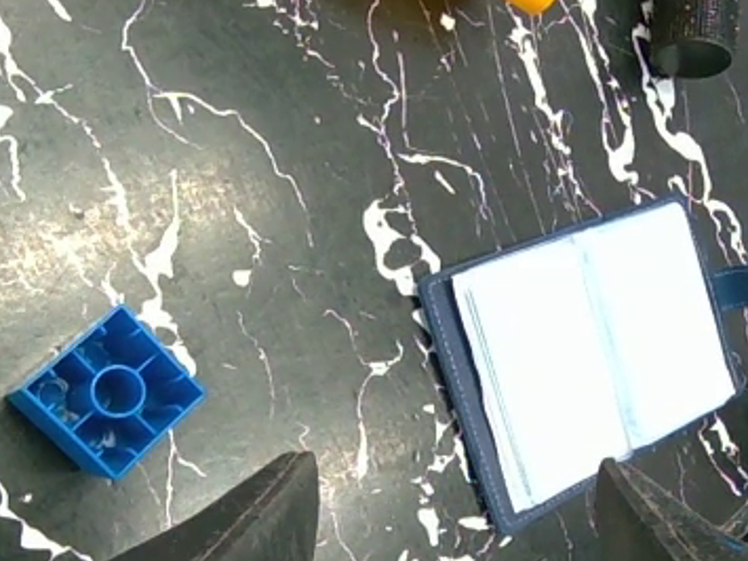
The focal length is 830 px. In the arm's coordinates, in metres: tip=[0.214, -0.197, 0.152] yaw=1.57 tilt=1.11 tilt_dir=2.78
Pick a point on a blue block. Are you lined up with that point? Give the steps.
Blue block: pixel (112, 395)
Spot straight below the gripper: (204, 473)
Offset right in the image: about -0.037 m
Offset up in the image: about 0.020 m
Image right, in the arm's axes = (cos(yaw), sin(yaw)) = (cos(1.57), sin(1.57)) = (0.001, 1.000)
Image up, in the arm's axes = (-sin(yaw), cos(yaw)) = (-1.000, 0.001)
Move = offset right * image right + offset up * image up = -0.037 * (0.001, 1.000) + 0.020 * (-1.000, 0.001) = (-0.020, -0.037) m
Goal = tip + move = (0.214, -0.197) + (-0.020, -0.037) = (0.194, -0.234) m
Distance to move = sqrt((-0.020)^2 + (-0.037)^2) = 0.042 m
Lined up (within 0.02 m)? 0.042 >= 0.02, so no
